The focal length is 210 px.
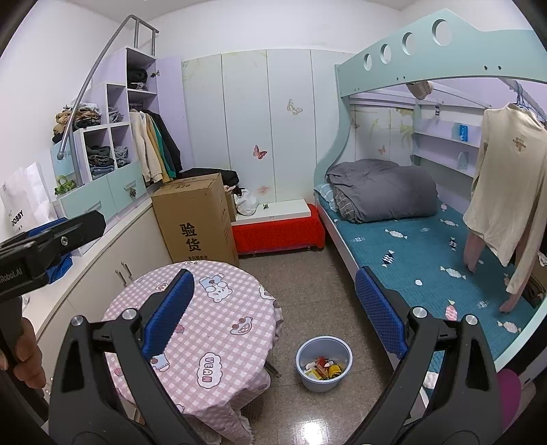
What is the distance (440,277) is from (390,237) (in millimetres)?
465

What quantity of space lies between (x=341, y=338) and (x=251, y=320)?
868 mm

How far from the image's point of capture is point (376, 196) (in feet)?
4.481

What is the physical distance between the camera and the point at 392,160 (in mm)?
1927

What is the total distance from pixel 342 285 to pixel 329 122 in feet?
4.641

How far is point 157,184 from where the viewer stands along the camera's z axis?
1.473 m

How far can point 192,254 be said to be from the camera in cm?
141.9

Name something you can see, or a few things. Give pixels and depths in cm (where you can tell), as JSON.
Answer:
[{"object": "red bench", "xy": [279, 234], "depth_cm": 179.4}, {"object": "table", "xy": [205, 329], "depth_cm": 46.8}, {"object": "bunk bed", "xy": [427, 260], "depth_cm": 95.3}, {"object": "tall cardboard box", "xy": [197, 223], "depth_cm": 131.9}, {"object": "pale blue bucket", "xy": [324, 363], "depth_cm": 83.6}, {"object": "cream shirt", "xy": [503, 192]}]

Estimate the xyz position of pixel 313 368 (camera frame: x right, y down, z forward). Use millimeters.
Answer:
(188, 780, 821)

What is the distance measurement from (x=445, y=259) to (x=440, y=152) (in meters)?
1.145

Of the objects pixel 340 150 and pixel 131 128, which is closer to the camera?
pixel 131 128

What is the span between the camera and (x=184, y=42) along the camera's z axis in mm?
1369

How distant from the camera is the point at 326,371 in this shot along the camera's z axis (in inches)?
31.42

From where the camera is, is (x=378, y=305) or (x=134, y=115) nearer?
(x=378, y=305)

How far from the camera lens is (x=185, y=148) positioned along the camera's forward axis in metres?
1.736

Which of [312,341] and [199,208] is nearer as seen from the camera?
[312,341]

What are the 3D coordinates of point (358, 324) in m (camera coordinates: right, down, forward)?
(0.520, 0.714, 1.123)

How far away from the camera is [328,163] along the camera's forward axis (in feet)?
6.287
